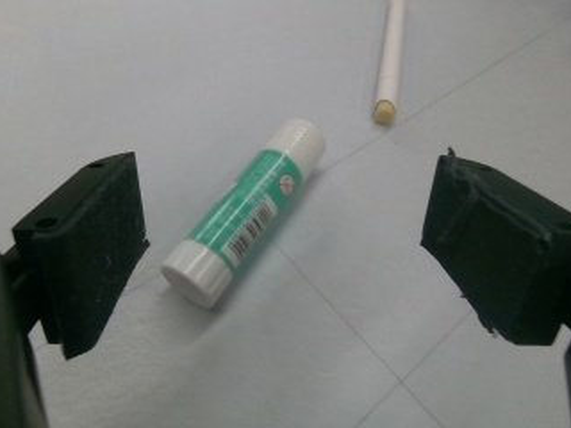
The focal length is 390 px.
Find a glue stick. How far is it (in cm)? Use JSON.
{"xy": [207, 257], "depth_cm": 14.5}
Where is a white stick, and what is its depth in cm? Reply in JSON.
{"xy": [386, 104], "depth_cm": 21.7}
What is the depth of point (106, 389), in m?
0.14
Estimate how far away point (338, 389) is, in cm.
14.2
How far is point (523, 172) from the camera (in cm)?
20.4
